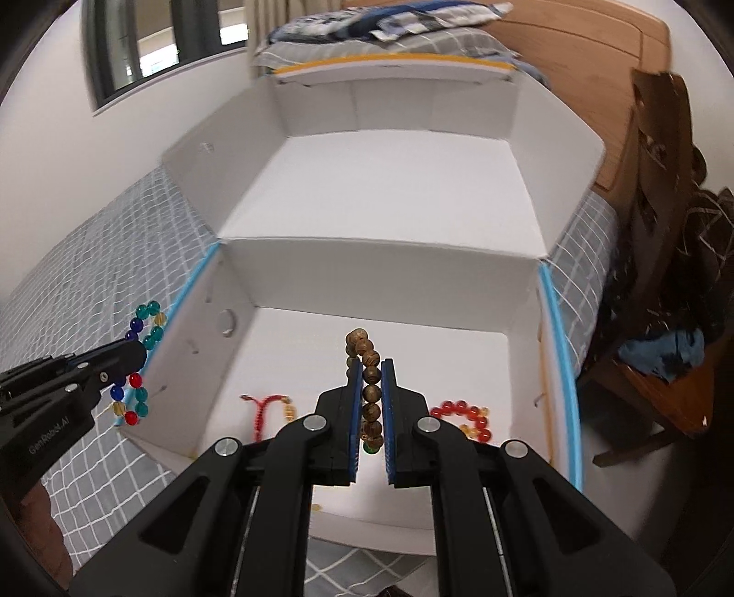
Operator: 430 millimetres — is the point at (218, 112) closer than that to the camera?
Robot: yes
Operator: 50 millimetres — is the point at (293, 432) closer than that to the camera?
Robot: no
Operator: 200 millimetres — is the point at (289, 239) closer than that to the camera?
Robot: no
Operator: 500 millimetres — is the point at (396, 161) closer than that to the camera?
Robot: yes
